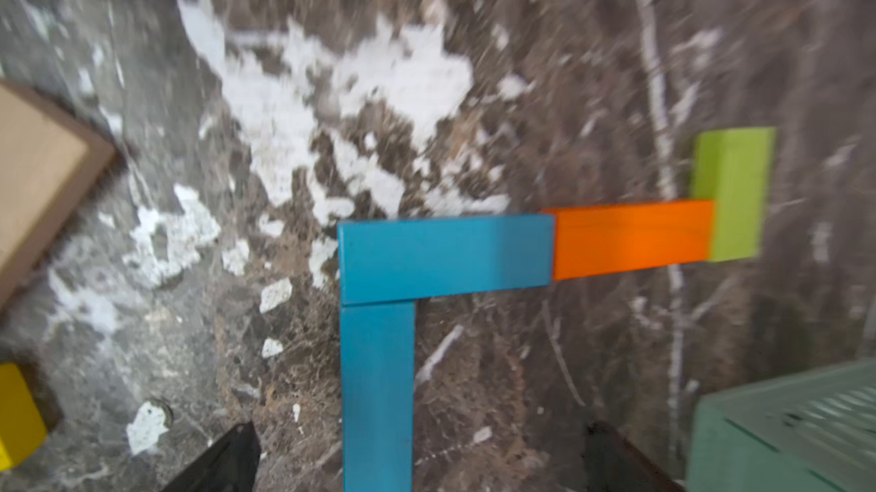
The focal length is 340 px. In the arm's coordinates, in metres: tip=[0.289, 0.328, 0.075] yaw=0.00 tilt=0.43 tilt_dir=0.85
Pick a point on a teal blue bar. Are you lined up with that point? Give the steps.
Teal blue bar: at (377, 327)
Spot straight below the gripper: (389, 365)
Offset right in the picture ~ -0.005 m
Offset up in the picture ~ 0.016 m
Picture right, in the arm's axes = (cos(yaw), sin(yaw)) = (cos(0.00), sin(0.00)) = (1.000, 0.000)
Picture up, in the arm's axes = (-sin(yaw), cos(yaw)) = (0.000, 1.000)
Move = offset right * picture right + offset up * picture up = -0.005 * (1.000, 0.000) + 0.016 * (0.000, 1.000) = (-0.005, 0.016) m
New position = tip + move = (0.289, 0.328) + (-0.005, 0.016) = (0.284, 0.344) m
Length of the move = sqrt((-0.005)**2 + 0.016**2) = 0.017 m
Lined up (within 0.02 m)? 0.017 < 0.02, so yes
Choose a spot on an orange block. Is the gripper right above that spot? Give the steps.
Orange block: at (608, 238)
Spot straight below the gripper: (389, 365)
Offset right in the picture ~ 0.098 m
Offset up in the picture ~ 0.046 m
Picture right, in the arm's axes = (cos(yaw), sin(yaw)) = (cos(0.00), sin(0.00)) = (1.000, 0.000)
Picture up, in the arm's axes = (-sin(yaw), cos(yaw)) = (0.000, 1.000)
Move = offset right * picture right + offset up * picture up = 0.098 * (1.000, 0.000) + 0.046 * (0.000, 1.000) = (0.098, 0.046) m
New position = tip + move = (0.289, 0.328) + (0.098, 0.046) = (0.387, 0.374) m
Length of the move = sqrt(0.098**2 + 0.046**2) = 0.108 m
Lined up (within 0.02 m)? 0.108 >= 0.02, so no
